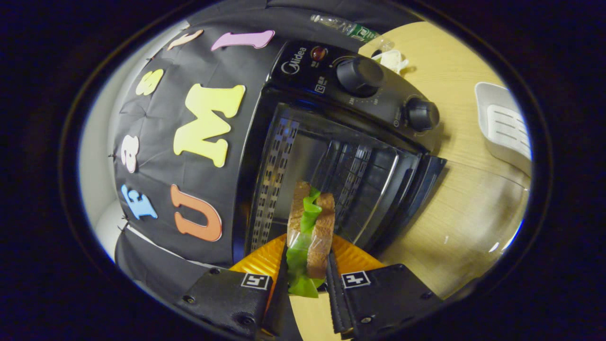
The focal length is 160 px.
Prompt: Less than 0.2 m between the lens and pixel (x=253, y=82)?
Options: Yes | No
Response: No

Prompt: Tell me how far into the scene pixel (x=241, y=119) sits, measured from the camera.
Options: 0.122 m | 0.904 m | 0.464 m | 0.238 m
Response: 0.464 m

Prompt: What is the distance between pixel (x=253, y=82) and pixel (x=390, y=271), measured point to point?
Options: 1.019 m | 0.609 m | 1.704 m
Response: 0.609 m

Prompt: Distance between pixel (x=241, y=119) and pixel (x=219, y=213) please
Options: 0.698 m | 0.267 m | 0.165 m | 0.431 m
Response: 0.431 m

Prompt: please estimate depth for pixel (x=272, y=258)
Options: 0.089 m | 0.054 m | 0.147 m | 0.033 m
Response: 0.089 m

